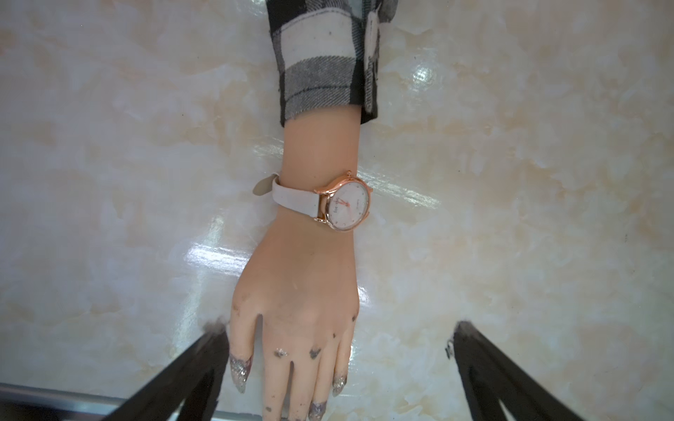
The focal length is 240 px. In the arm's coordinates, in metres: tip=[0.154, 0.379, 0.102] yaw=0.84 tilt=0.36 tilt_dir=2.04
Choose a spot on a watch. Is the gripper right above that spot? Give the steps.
Watch: at (348, 205)
Where the gripper would land: (325, 286)
Error right in the picture ≈ 0.010 m
Error up in the picture ≈ 0.048 m
Picture right, in the arm's axes = (cos(yaw), sin(yaw)) = (cos(0.84), sin(0.84)) = (0.667, 0.745)
Picture up, in the arm's axes = (-sin(yaw), cos(yaw)) = (-0.745, 0.667)
Move = error right × picture right + error up × picture up = 0.010 × (0.667, 0.745) + 0.048 × (-0.745, 0.667) = (-0.029, 0.039) m
Target = tip + move = (0.154, 0.379) + (-0.029, 0.039) = (0.125, 0.418) m
Distance to move = √((-0.029)² + 0.039²) = 0.049 m
Lined up (within 0.02 m)? 0.049 ≥ 0.02, so no
